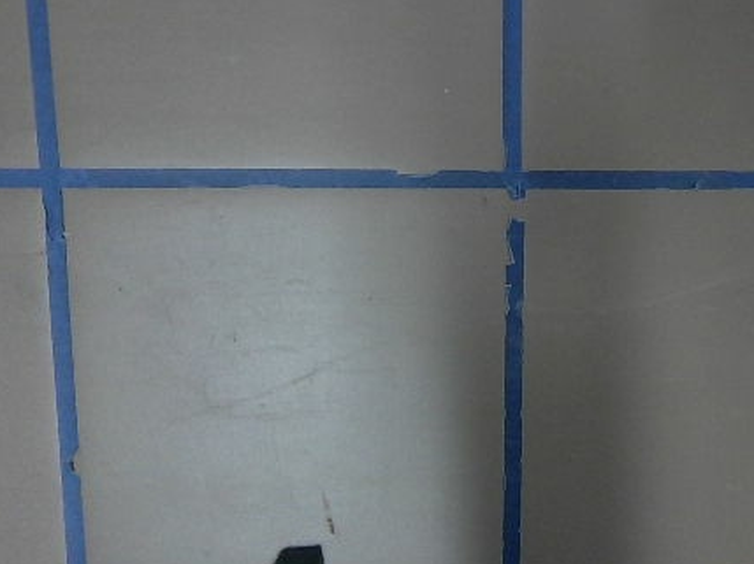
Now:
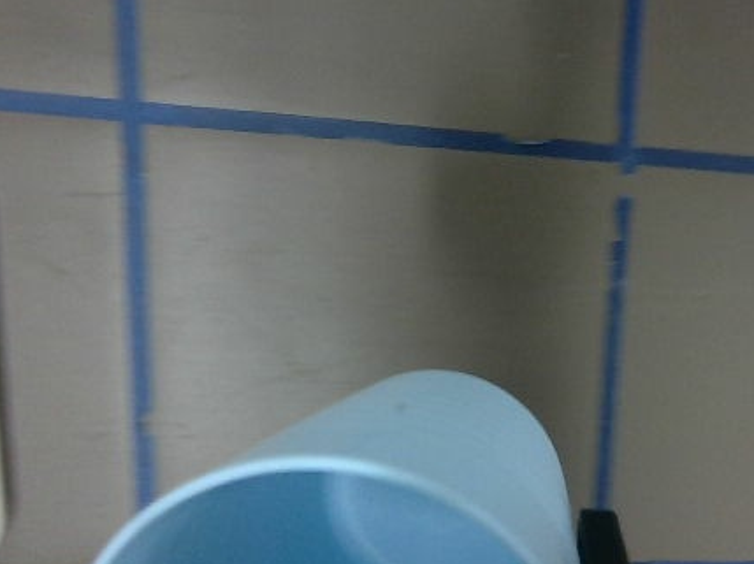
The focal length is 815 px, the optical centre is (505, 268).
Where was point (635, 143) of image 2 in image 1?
[523, 168]
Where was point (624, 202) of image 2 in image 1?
[517, 226]
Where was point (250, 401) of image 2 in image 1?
[177, 437]
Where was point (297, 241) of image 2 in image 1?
[208, 285]
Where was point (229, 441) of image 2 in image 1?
[160, 476]
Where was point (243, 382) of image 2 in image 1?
[169, 419]
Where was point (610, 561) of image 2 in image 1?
on the gripper
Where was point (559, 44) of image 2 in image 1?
[439, 83]
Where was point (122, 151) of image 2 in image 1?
[42, 214]
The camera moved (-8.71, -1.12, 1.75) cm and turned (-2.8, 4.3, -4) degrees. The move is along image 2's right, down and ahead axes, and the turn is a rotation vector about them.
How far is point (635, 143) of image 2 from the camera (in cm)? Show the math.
Same point in image 1: (523, 168)
Lens distortion: small
Corrected for the turn = (523, 168) rotated by (2.8, -4.3, 4) degrees = (470, 127)
Parallax in x = 470 - 635 = -165 px
Pixels from centre = 470 - 505 = -35 px
Depth = (focal length * move right - pixels from centre * move ahead) / parallax = (815 * (-8.71) - (-35) * 1.75) / (-165) = (-7098.65 - (-61.25)) / (-165) = -7037.4 / (-165) = 42.7 cm
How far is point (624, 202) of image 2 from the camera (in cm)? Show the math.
Same point in image 1: (517, 226)
Lens distortion: small
Corrected for the turn = (517, 226) rotated by (2.8, -4.3, 4) degrees = (460, 185)
Parallax in x = 460 - 624 = -164 px
Pixels from centre = 460 - 505 = -45 px
Depth = (focal length * move right - pixels from centre * move ahead) / parallax = (815 * (-8.71) - (-45) * 1.75) / (-164) = (-7098.65 - (-78.75)) / (-164) = -7019.9 / (-164) = 42.8 cm
